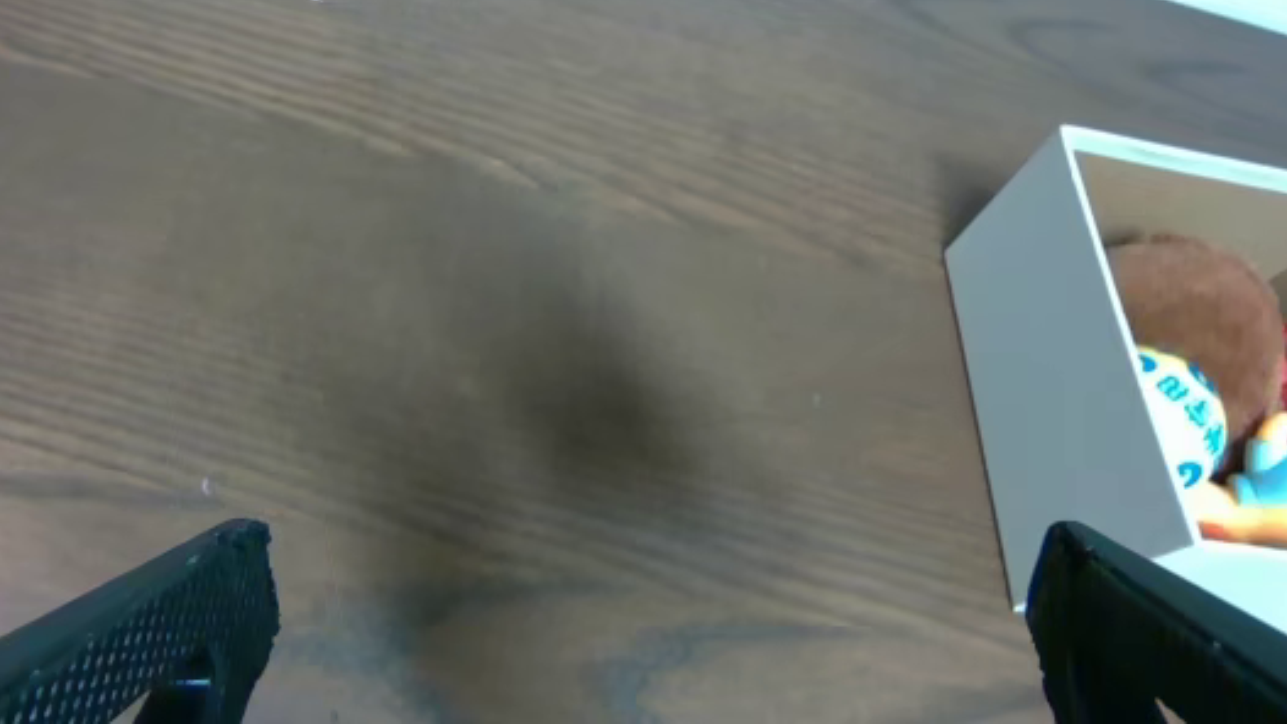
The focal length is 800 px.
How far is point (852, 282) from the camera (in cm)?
40.7
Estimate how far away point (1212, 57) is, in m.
0.598
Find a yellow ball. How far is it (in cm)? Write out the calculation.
Pixel: (1178, 390)
Edge pixels: (1168, 356), (1207, 475)
Size in the image = sqrt((1207 - 1168)**2 + (475 - 356)**2) = 125 px
Physical size ~ 4.6 cm
Depth = focal length * physical size / size in the image = 800 * 4.6 / 125 = 29.4 cm
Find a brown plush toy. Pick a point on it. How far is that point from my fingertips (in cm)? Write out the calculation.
Where the fingertips would meet: at (636, 566), depth ~ 9.5 cm
Brown plush toy: at (1200, 299), depth ~ 33.1 cm
Ahead = object depth - fingertip depth = 33.1 - 9.5 = 23.6 cm
Right of the fingertips ~ 23.4 cm
Down from the fingertips ~ -2.7 cm
Straight-line distance = sqrt(ahead**2 + right**2 + down**2) = sqrt(23.6**2 + 23.4**2 + (-2.7)**2) = 33.3 cm
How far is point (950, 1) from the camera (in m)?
0.562
